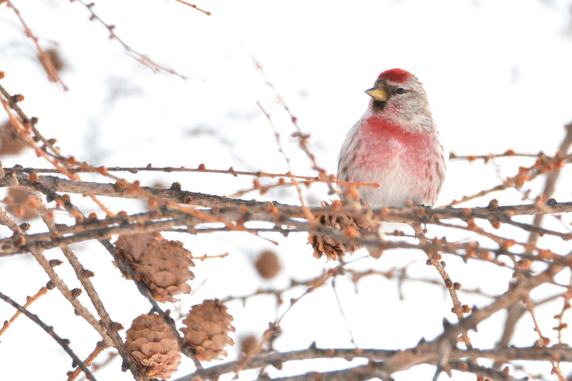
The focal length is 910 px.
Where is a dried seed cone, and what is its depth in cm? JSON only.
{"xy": [158, 263], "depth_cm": 42.4}
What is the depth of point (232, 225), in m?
0.382
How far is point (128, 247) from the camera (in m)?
0.428
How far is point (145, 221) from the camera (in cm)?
39.9
